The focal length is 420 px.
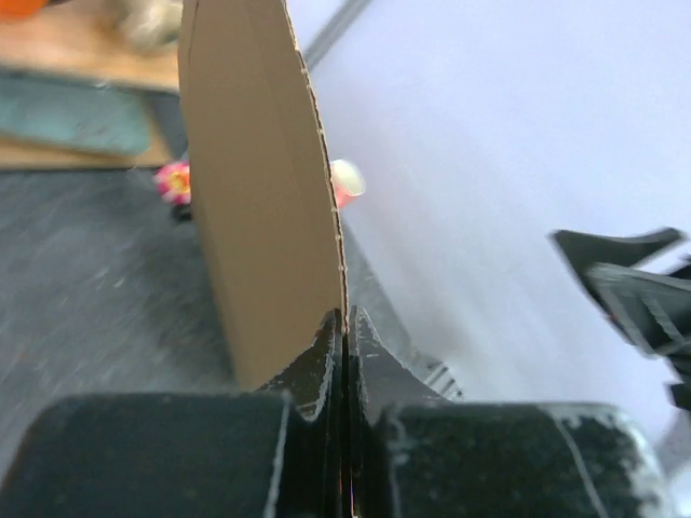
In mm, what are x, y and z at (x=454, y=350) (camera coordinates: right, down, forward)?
(216, 189, 892)

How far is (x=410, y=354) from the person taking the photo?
865mm

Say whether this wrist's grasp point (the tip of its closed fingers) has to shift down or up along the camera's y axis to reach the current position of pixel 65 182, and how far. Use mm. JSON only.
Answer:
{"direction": "up", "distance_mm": 119}

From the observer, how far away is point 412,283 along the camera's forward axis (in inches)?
35.83

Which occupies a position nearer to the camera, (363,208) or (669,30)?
(669,30)

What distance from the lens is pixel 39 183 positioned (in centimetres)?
52.0

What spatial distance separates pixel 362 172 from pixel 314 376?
86.7cm

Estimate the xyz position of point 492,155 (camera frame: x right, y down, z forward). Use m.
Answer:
(0.256, -0.190, 0.765)

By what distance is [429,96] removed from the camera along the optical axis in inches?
31.77

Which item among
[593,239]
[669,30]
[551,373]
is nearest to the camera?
[593,239]

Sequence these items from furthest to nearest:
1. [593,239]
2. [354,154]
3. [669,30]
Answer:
[354,154], [669,30], [593,239]

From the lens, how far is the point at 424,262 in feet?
2.904

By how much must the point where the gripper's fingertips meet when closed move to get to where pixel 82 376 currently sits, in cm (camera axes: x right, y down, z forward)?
(-29.1, 10.7, 30.6)

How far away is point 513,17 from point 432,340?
0.625 meters

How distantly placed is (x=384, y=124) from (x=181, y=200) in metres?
0.440

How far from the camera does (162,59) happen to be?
527 millimetres

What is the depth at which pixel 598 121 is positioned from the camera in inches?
26.12

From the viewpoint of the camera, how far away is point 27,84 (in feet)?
1.767

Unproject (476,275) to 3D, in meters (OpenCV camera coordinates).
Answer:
(0.245, 0.030, 0.830)

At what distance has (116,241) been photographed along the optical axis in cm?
55.3

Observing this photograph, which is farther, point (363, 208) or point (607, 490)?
point (363, 208)

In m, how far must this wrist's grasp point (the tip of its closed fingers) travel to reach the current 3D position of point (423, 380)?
0.750

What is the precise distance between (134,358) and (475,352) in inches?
24.97

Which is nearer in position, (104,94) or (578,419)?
(578,419)

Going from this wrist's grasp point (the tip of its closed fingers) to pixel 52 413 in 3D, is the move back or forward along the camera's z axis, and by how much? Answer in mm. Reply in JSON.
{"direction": "back", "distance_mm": 116}

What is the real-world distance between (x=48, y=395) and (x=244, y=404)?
51.1cm

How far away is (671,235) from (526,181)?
1.203 ft
